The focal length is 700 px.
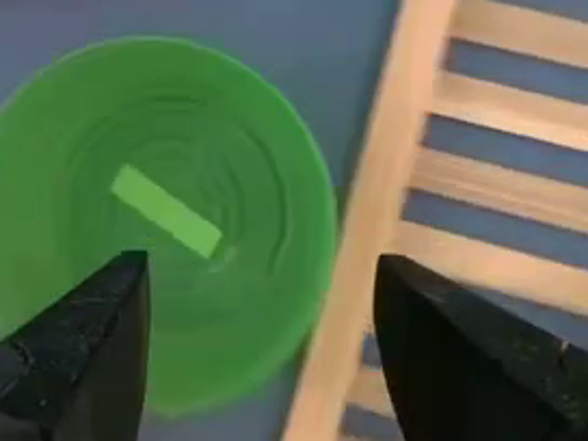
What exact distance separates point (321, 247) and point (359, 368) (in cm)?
4.3

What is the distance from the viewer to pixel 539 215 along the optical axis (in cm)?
24.6

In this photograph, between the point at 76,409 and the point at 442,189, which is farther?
the point at 442,189

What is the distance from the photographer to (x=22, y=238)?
236 millimetres

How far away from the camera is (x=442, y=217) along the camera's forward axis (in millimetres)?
245

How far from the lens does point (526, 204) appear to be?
246 mm

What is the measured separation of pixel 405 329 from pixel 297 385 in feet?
0.526

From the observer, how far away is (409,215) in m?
0.243

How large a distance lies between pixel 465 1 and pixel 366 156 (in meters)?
0.062

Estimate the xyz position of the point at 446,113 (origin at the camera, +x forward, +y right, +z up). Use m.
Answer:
(0.241, 0.050, 0.036)

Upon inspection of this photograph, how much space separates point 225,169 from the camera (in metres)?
0.244

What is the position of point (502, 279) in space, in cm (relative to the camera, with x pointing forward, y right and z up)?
(24.7, 6.8, -1.9)

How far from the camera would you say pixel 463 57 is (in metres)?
0.243

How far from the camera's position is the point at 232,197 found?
0.804ft

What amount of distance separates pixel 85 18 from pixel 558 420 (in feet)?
0.708

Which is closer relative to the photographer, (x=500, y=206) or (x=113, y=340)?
(x=113, y=340)

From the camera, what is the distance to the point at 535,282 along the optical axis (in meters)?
0.248

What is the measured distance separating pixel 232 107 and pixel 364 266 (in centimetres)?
7.0

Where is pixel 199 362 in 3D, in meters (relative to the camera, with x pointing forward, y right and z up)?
(0.238, -0.032, -0.047)

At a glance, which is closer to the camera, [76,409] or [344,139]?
[76,409]

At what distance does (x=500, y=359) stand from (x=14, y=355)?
0.049 m
